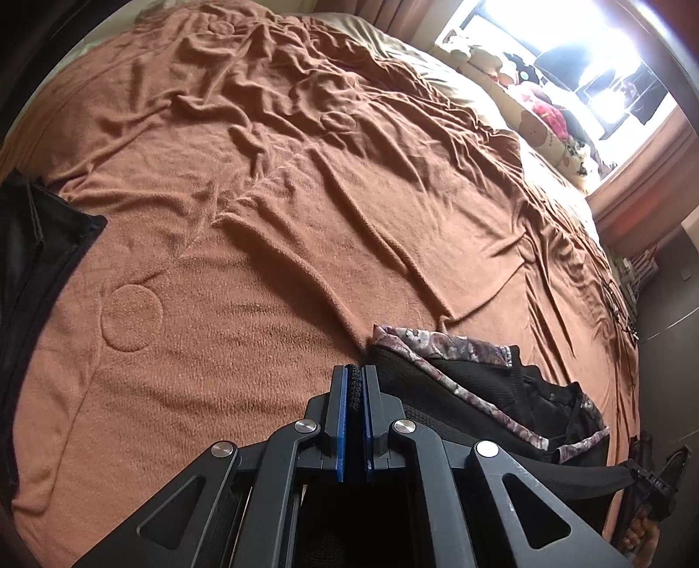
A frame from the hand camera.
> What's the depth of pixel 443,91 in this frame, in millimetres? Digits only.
537
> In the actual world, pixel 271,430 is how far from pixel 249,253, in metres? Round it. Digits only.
0.13
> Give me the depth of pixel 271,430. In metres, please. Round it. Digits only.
0.15
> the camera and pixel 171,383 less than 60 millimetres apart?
No.
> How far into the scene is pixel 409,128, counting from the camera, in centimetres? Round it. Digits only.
38
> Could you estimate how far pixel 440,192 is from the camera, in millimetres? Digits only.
364
